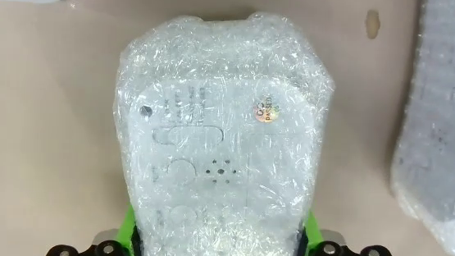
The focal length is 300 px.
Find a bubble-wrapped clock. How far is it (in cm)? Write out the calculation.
Location: (220, 163)
Edge pixels: (122, 159), (318, 162)
Size in pixels = √((318 - 122)² + (162 - 159)²) = 196 px
Actual size ≈ 7.1 cm
Depth = focal length × actual size / size in pixels = 300 × 7.1 / 196 = 10.9 cm
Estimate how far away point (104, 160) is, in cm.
16.9
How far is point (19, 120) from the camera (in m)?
0.16
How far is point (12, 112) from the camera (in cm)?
16.3
